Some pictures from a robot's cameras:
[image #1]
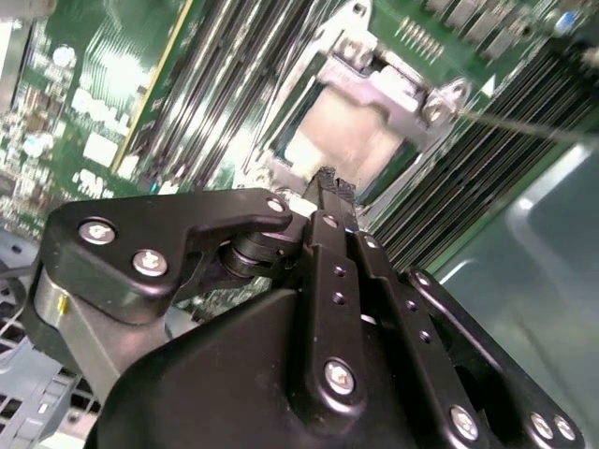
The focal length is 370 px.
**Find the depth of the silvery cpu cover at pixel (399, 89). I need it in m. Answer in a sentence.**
It's roughly 0.155 m from the lens.

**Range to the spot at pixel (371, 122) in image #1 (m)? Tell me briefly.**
Approximately 0.162 m.

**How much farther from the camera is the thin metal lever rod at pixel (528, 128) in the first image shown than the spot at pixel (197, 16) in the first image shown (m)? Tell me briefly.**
Approximately 0.035 m.

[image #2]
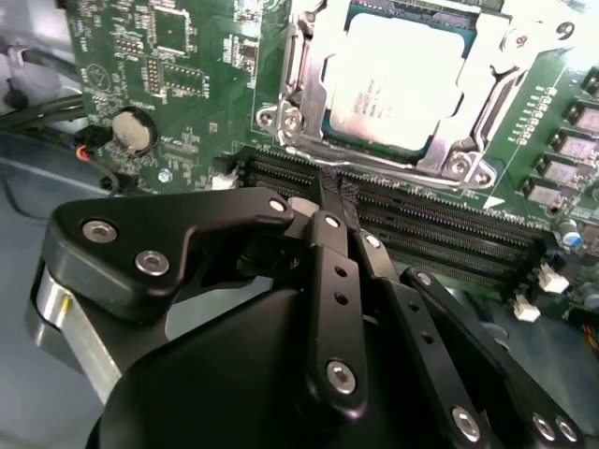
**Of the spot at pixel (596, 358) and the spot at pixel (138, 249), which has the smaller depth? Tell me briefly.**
Should be the spot at pixel (138, 249).

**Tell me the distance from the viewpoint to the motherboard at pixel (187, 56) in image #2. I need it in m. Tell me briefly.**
0.155 m.

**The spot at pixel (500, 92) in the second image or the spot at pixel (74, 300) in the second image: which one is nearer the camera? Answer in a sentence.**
The spot at pixel (74, 300) in the second image is closer.

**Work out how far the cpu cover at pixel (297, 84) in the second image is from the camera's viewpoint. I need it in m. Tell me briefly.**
Somewhere near 0.143 m.

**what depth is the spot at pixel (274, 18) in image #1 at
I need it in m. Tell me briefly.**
Around 0.146 m.

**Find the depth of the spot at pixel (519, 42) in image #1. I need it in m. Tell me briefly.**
0.151 m from the camera.

